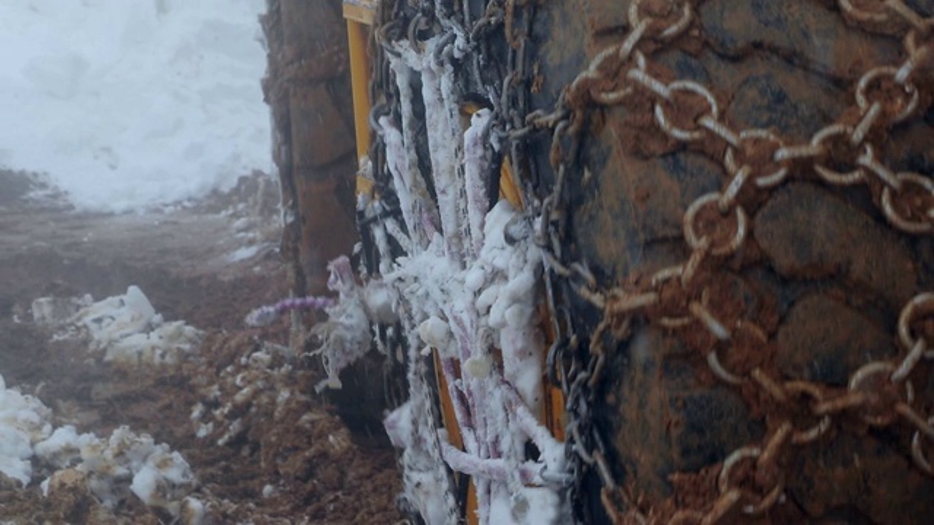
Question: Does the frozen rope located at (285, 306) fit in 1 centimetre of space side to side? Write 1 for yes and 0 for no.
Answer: 0

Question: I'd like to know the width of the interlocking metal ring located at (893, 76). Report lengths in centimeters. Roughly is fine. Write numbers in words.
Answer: Seven centimetres.

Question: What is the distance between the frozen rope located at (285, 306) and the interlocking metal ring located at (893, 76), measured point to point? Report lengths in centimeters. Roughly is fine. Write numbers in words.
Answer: One hundred eighty-nine centimetres.

